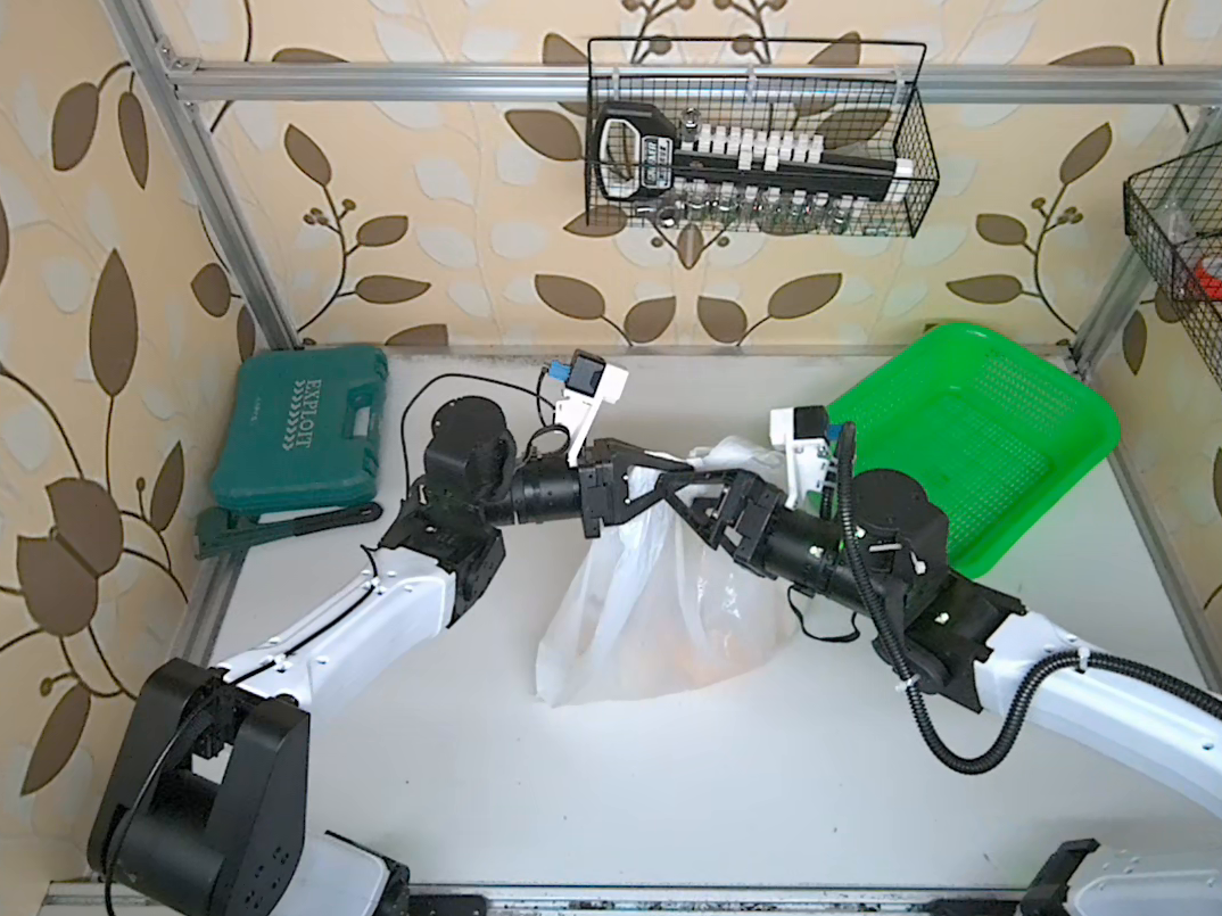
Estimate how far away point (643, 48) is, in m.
0.928
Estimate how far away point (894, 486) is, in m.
0.597
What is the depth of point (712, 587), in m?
0.836
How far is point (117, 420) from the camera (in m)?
0.880
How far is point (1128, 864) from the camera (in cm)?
61.7
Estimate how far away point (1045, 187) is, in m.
1.066
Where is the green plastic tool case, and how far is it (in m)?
(302, 431), 1.081 m
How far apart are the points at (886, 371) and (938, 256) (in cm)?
20.1
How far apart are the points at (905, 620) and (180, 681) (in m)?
0.465
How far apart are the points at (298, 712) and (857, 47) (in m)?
0.862
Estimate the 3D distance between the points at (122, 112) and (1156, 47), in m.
1.128
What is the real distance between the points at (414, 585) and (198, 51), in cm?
71.9
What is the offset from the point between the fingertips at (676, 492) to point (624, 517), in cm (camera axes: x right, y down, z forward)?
-4.6, 1.9, -2.7
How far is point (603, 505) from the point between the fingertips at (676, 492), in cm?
9.0
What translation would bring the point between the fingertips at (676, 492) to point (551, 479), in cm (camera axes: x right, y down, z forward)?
-10.6, -1.4, -4.8
